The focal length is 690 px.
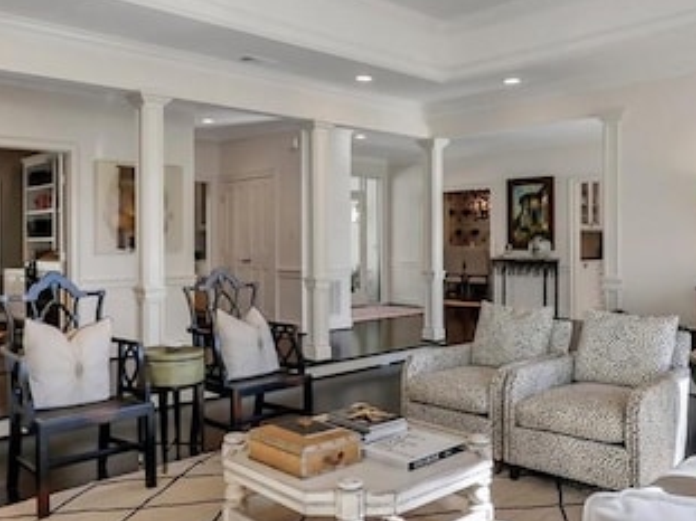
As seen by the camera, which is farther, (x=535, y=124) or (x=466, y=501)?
(x=535, y=124)

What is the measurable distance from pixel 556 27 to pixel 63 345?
402 centimetres

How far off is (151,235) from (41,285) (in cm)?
122

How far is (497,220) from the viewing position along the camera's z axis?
10.5 metres

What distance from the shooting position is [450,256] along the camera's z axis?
37.1 feet

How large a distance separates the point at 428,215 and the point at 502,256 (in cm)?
336

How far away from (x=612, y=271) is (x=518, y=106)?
6.04ft

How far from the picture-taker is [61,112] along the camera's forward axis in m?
6.69

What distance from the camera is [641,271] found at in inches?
219

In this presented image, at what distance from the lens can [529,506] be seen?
10.5 ft

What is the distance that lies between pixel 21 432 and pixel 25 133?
3.79m

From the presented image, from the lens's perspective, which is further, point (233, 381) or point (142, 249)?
point (142, 249)

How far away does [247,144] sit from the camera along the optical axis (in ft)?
30.0

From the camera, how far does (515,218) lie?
10.2 m

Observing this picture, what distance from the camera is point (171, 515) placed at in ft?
10.3

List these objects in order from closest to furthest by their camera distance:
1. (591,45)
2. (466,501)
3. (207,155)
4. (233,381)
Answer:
(466,501), (233,381), (591,45), (207,155)

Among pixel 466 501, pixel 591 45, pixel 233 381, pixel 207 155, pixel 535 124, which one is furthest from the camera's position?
pixel 207 155

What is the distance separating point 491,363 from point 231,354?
157cm

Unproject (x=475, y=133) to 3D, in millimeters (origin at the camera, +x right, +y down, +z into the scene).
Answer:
(1304, -1301, 6943)

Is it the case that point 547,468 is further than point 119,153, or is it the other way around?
point 119,153

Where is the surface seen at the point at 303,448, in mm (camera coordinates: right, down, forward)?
(-164, 698, 2579)

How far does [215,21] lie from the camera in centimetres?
440

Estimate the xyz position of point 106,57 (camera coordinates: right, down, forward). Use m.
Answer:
(-1.67, -1.41, 4.81)
